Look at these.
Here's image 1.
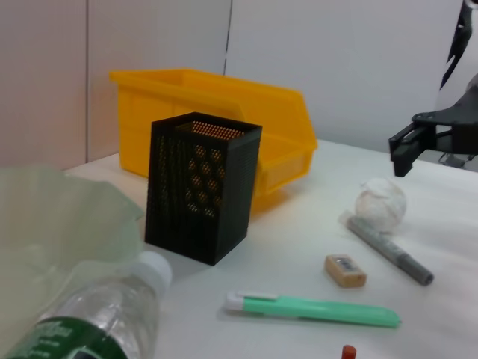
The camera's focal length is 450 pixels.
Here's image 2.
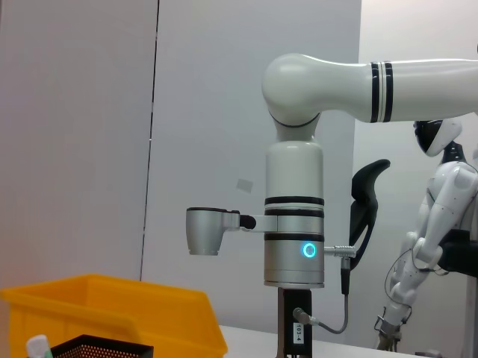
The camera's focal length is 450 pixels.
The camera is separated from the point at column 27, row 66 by 57.7 cm.
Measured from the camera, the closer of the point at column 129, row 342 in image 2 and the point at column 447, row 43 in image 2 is the point at column 129, row 342 in image 2.
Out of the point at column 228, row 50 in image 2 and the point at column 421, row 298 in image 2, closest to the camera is the point at column 228, row 50 in image 2.
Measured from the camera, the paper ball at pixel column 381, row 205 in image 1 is 46.0 cm away.
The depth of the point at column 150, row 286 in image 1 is 27.5 cm.
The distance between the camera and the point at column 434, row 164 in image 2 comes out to 235.2 cm.
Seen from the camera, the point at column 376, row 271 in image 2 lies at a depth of 243.2 cm.
